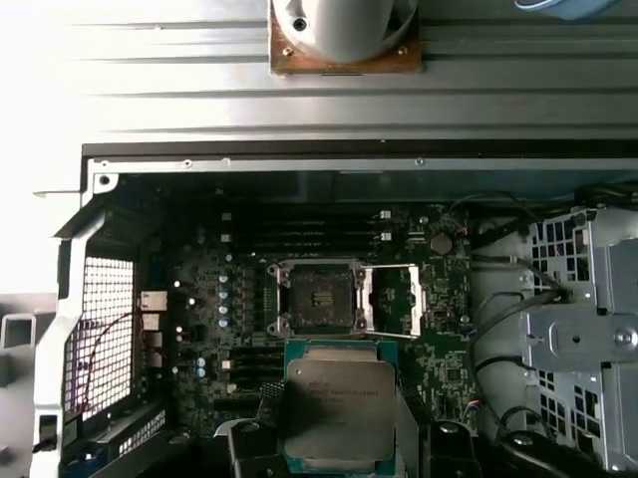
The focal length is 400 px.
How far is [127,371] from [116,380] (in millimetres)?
18

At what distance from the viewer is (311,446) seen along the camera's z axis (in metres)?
0.151

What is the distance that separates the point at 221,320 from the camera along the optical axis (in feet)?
1.194

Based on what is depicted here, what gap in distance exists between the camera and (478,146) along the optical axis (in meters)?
0.234

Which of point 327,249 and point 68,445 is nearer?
point 68,445

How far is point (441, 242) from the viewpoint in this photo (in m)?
0.374

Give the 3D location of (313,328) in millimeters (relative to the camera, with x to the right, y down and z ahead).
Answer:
(-3, 80, 370)

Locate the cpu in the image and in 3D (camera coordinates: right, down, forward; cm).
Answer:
[339,408], at (0.9, 6.4, 15.2)

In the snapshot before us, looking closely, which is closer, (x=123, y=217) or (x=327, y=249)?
(x=123, y=217)

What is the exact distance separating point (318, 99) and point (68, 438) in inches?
14.06

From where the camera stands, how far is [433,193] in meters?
0.352

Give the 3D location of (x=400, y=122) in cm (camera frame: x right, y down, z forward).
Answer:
(8.7, -12.6, 41.3)

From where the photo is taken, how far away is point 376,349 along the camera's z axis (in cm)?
16.2

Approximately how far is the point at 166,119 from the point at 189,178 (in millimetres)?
151

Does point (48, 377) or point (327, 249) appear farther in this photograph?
point (327, 249)

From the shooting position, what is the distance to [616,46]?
421 mm

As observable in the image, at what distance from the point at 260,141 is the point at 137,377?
239 millimetres

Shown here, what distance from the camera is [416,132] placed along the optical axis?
0.412 metres
